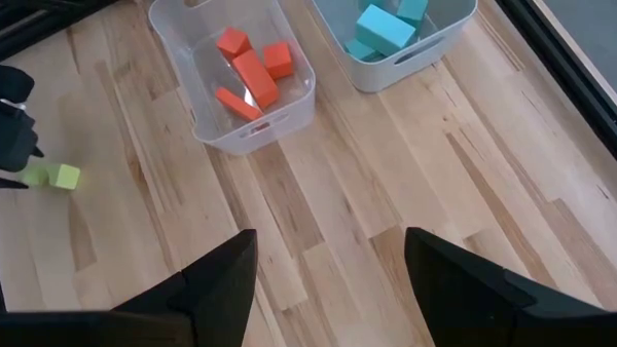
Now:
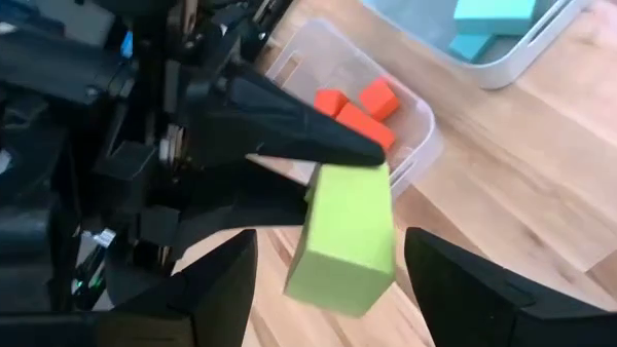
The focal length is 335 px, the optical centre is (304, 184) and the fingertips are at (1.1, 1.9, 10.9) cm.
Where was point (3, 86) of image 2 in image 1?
out of view
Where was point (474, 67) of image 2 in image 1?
[356, 60]
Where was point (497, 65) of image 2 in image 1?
[370, 66]
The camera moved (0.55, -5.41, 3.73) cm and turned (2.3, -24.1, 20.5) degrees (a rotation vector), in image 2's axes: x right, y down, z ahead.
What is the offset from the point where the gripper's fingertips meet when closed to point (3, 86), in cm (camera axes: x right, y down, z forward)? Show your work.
Same point in image 1: out of view, so can't triangulate
Depth by eye ≈ 10.3 cm
Right of the camera ≈ -9.4 cm
Down from the camera ≈ -3.1 cm
Offset = (right, down, depth) − fingertips = (-9.4, -3.1, 10.3) − (1.1, 1.9, 10.9) = (-10.5, -5.0, -0.6) cm
Between the fingers? no
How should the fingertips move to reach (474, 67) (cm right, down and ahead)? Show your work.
Same point in image 1: (356, 60)
Lens distortion: small
With the camera's turn undone = (356, 60) rotated by (-2.3, 24.1, -20.5) degrees = (460, 20)
Shift in y = 20 − 67 = -47 px
Pixels from centre = 20 − 184 = -164 px
Depth = (focal length × move down − pixels from centre × move ahead) ÷ shift = (335 × (-5.41) − (-164) × 3.73) ÷ (-47) = (-1812.35 − (-611.72)) ÷ (-47) = -1200.63 ÷ (-47) = 25.5 cm
Right of the camera ≈ 13.1 cm
Down from the camera ≈ -9.1 cm
Offset = (right, down, depth) − fingertips = (13.1, -9.1, 25.5) − (1.1, 1.9, 10.9) = (12.0, -11.0, 14.6) cm
Between the fingers? no
